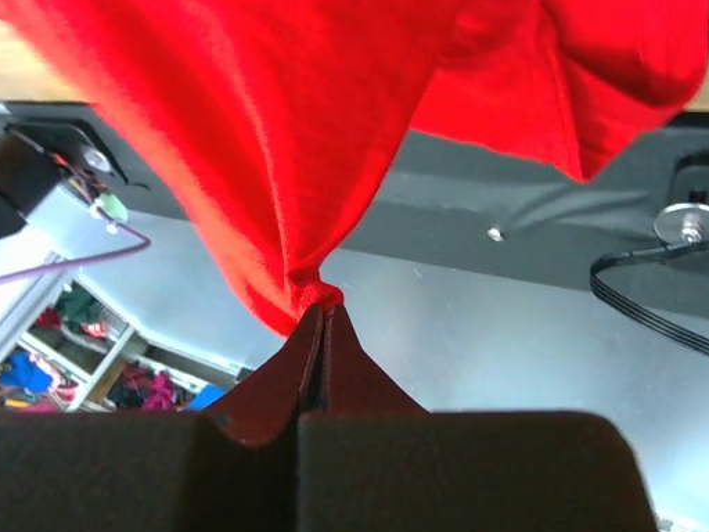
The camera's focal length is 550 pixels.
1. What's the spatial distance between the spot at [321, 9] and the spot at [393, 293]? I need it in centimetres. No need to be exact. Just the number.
30
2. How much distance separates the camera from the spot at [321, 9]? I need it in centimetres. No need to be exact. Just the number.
15
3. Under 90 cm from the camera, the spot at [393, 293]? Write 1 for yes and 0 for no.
1
